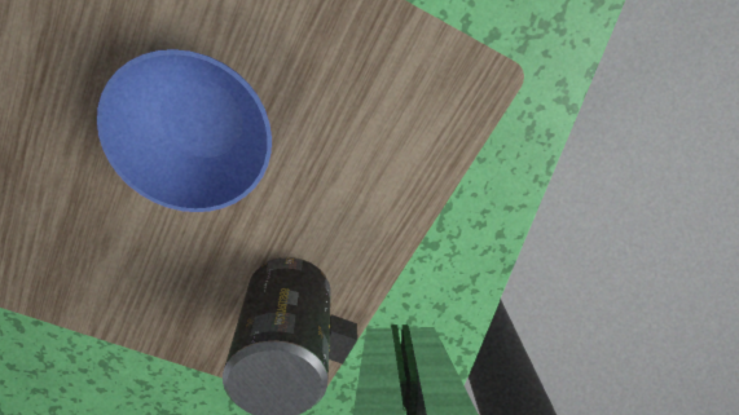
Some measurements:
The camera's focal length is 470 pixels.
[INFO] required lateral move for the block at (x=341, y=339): Left.
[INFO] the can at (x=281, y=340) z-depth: 32 cm.
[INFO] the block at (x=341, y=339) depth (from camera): 42 cm.
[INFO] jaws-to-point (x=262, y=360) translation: 7 cm to the left, then 16 cm down, then 17 cm forward.
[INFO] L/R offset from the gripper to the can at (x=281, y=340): 6 cm to the left.
